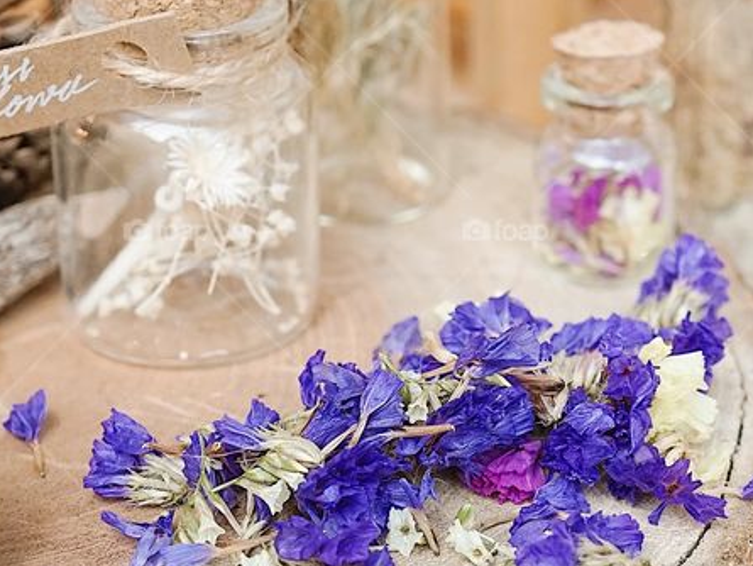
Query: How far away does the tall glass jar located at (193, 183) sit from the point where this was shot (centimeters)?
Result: Roughly 44.7 cm
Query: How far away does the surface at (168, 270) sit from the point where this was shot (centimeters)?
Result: Roughly 46.5 cm
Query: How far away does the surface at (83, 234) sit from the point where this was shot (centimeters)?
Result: Roughly 46.8 cm
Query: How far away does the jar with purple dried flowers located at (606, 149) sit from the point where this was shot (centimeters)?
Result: Roughly 48.9 cm
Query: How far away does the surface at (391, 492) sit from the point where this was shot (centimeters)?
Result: Roughly 41.4 cm
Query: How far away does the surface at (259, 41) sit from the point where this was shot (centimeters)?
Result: Roughly 43.9 cm
